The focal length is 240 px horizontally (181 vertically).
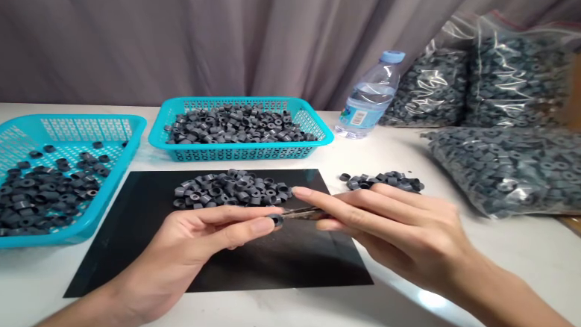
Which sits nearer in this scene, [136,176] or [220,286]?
[220,286]

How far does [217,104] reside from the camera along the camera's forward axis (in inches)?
18.02

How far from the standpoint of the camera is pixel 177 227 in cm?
18.4

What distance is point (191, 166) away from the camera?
344mm

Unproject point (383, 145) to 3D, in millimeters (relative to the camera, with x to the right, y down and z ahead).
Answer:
(174, -45, 495)

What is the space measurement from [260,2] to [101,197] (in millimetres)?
457

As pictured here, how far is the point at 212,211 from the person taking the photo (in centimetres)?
19.5

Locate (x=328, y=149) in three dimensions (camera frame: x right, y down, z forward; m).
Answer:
(0.067, -0.034, 0.456)

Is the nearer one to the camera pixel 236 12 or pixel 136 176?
pixel 136 176

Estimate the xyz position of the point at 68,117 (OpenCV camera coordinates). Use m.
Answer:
(-0.359, -0.100, 0.326)

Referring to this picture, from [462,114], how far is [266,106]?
1.289 ft

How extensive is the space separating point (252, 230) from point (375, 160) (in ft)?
1.080

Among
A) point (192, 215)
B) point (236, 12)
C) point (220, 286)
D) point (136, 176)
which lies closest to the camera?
point (192, 215)

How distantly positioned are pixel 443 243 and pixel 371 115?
34.3 centimetres

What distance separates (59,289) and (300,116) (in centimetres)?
46.2

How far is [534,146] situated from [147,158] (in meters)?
0.558

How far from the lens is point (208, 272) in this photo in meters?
0.236

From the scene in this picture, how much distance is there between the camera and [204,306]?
211 mm

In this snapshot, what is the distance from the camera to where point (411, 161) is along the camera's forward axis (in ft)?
1.535

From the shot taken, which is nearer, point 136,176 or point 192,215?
point 192,215

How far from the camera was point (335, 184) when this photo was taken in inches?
14.90

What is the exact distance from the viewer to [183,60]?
0.427 m

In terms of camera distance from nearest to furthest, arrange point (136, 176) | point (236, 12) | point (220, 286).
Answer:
1. point (220, 286)
2. point (136, 176)
3. point (236, 12)
